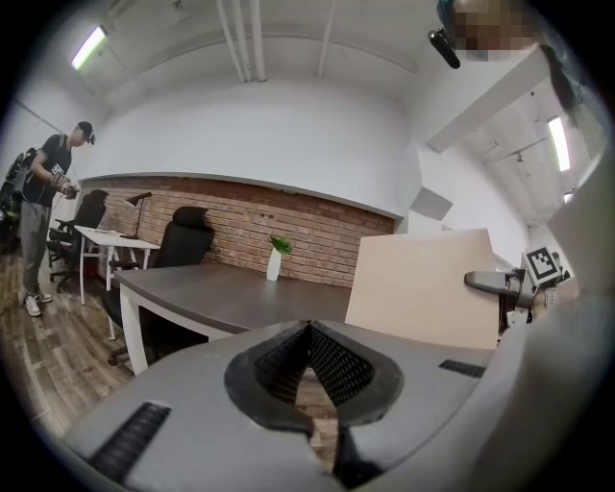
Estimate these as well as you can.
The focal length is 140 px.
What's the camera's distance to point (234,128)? I'd say 41.5 in.
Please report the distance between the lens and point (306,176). About 42.3 in.
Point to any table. (221,288)
